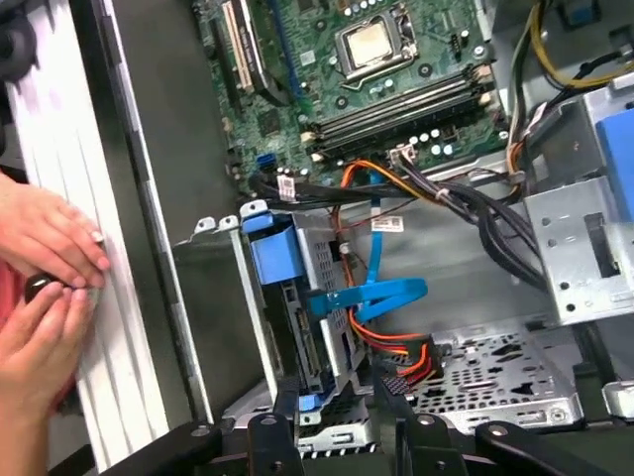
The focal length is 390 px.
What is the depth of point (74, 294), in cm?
44.1
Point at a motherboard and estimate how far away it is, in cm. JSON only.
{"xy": [327, 83], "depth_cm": 35.8}
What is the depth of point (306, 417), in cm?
22.5
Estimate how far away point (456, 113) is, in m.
0.314
